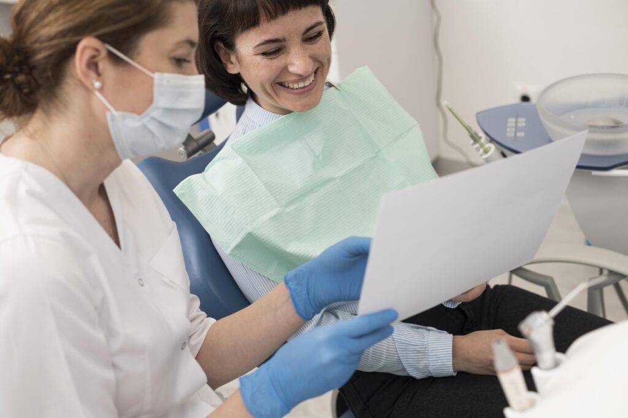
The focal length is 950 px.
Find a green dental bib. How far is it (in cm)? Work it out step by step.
Pixel: (308, 177)
Edge pixels: (208, 231), (414, 120)
Apparent size = √((414 - 208)² + (231 - 120)²) = 234 px
True size ≈ 36.3 cm
Depth = focal length · true size / apparent size = 950 · 36.3 / 234 = 147.4 cm
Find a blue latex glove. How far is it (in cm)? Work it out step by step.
Pixel: (311, 364)
Edge pixels: (246, 405), (395, 313)
Apparent size = √((395 - 246)² + (405 - 313)²) = 175 px
True size ≈ 20.9 cm
Depth = focal length · true size / apparent size = 950 · 20.9 / 175 = 113.5 cm
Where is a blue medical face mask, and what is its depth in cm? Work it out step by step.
Pixel: (158, 116)
Edge pixels: (115, 145), (203, 78)
Apparent size = √((203 - 115)² + (145 - 78)²) = 111 px
True size ≈ 13.4 cm
Depth = focal length · true size / apparent size = 950 · 13.4 / 111 = 114.7 cm
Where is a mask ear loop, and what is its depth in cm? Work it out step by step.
Pixel: (129, 60)
Edge pixels: (105, 45), (154, 77)
Apparent size = √((154 - 105)² + (77 - 45)²) = 59 px
True size ≈ 6.7 cm
Depth = focal length · true size / apparent size = 950 · 6.7 / 59 = 107.9 cm
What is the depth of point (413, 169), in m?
1.594
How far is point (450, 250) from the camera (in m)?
1.112
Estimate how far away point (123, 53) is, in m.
1.099
